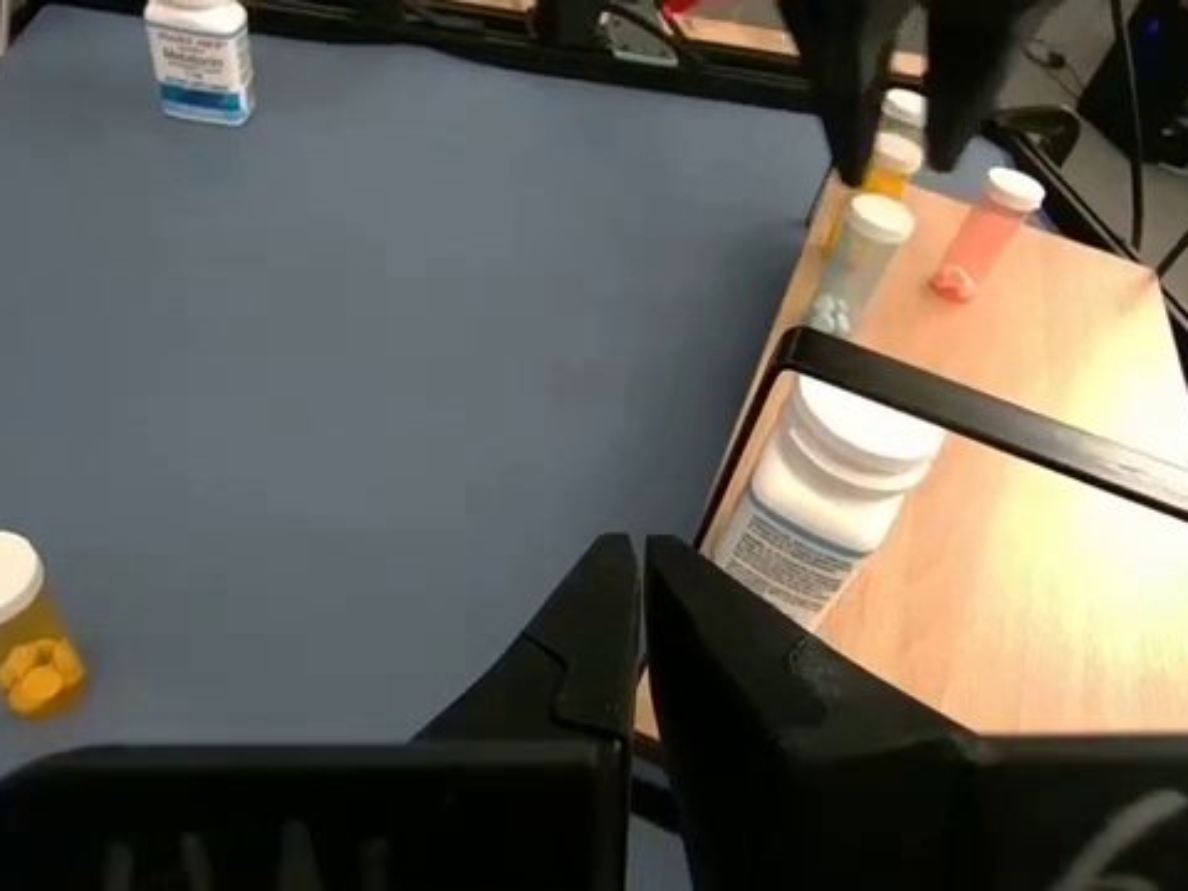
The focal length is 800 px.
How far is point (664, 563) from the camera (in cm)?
9.3
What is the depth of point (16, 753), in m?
0.231
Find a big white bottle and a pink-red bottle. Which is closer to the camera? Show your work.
Big white bottle: pixel (223, 85), depth ≈ 46.5 cm
Pink-red bottle: pixel (993, 221), depth ≈ 36.7 cm
Compare the depths: 36.7 < 46.5
Closer: pink-red bottle
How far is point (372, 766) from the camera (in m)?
0.034
